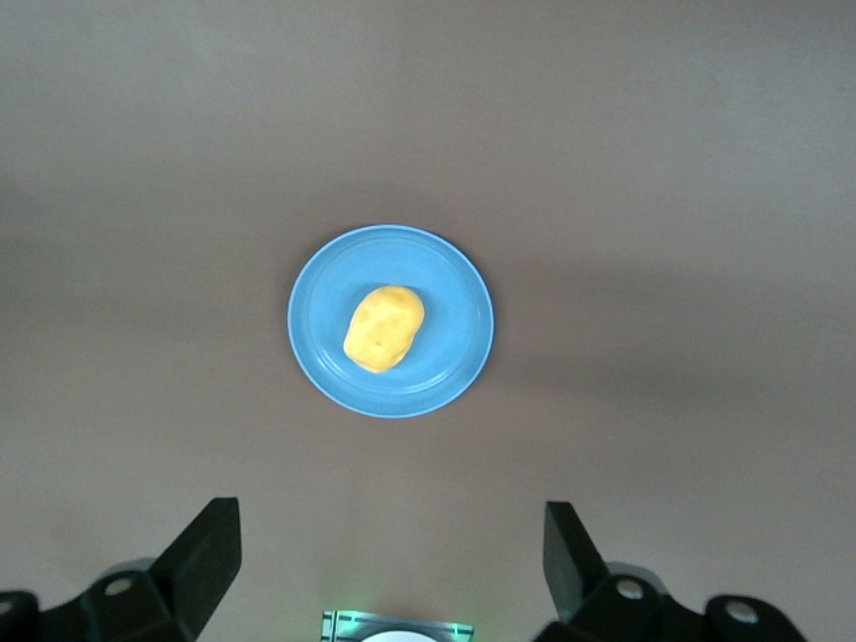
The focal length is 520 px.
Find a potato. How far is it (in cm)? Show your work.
Position in the image: (388, 317)
Opposite edges: (364, 368), (402, 286)
Apparent size = sqrt((402 - 364)^2 + (368 - 286)^2) = 90 px
Real size: about 8.6 cm
Distance from the camera = focal length * real size / apparent size = 520 * 8.6 / 90 = 49.7 cm
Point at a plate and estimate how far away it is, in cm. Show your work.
Position in the image: (372, 257)
Opposite edges: (288, 321), (492, 321)
Apparent size = 492 - 288 = 204 px
Real size: about 20.0 cm
Distance from the camera = focal length * real size / apparent size = 520 * 20.0 / 204 = 51.0 cm
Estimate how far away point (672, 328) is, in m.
0.521
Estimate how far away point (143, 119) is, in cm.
46.4
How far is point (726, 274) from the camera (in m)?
0.502
